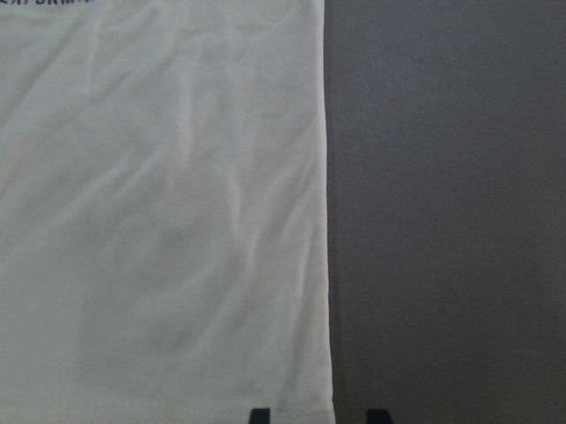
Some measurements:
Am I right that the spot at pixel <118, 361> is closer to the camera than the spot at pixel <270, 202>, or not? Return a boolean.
true
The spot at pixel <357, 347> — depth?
6.6 inches
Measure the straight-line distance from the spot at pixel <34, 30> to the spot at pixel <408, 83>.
8.1 inches
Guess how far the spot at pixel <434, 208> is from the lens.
7.5 inches
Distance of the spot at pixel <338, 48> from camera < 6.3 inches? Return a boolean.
false
